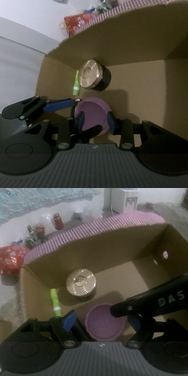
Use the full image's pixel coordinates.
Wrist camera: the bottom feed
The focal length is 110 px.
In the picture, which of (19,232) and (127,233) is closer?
(127,233)

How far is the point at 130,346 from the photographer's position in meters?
0.06

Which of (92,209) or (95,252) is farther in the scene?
(92,209)

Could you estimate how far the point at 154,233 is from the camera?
0.20 meters

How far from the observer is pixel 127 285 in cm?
23.3

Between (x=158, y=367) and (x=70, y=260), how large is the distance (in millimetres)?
198

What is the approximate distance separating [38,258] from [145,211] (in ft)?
5.49

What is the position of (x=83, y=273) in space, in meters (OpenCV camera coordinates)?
(-0.021, -0.017, 0.208)

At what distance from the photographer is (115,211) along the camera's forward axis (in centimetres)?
115.8

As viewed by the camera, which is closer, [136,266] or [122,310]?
[122,310]

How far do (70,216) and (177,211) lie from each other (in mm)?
2026

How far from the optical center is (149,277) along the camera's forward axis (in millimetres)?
236

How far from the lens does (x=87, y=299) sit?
0.730ft

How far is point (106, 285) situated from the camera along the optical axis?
23.8 centimetres

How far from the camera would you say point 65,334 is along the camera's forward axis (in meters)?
0.07

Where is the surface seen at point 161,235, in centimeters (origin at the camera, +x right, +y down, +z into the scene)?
(16.0, -11.7, 20.5)

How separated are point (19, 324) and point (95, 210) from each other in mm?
1410
